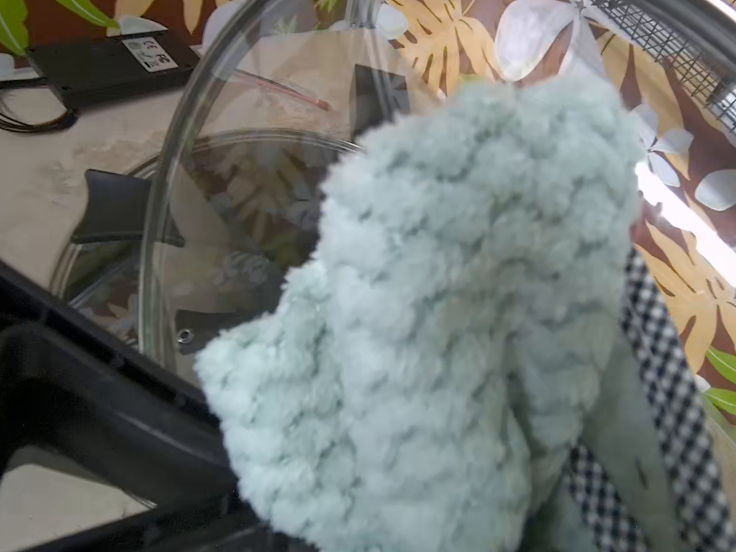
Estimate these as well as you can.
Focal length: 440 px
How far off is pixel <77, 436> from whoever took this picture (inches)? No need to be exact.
5 in

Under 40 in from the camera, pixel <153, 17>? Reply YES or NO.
YES

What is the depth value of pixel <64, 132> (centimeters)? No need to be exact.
49 cm

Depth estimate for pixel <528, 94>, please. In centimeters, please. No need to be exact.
7 cm

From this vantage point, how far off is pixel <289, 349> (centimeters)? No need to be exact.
9 cm

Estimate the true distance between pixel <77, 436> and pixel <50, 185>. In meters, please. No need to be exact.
0.41 m

